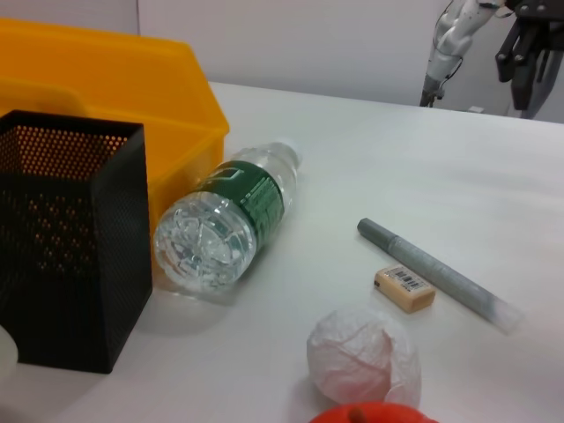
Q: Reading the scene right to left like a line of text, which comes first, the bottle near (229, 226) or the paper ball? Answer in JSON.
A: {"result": "the paper ball"}
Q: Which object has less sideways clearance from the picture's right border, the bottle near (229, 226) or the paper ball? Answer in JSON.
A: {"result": "the paper ball"}
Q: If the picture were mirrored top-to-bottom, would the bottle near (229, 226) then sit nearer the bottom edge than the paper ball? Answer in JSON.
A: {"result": "yes"}
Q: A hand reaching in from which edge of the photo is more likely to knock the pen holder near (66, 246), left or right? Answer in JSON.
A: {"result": "left"}
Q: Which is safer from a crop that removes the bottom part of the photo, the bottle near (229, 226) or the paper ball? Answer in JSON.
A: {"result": "the bottle"}
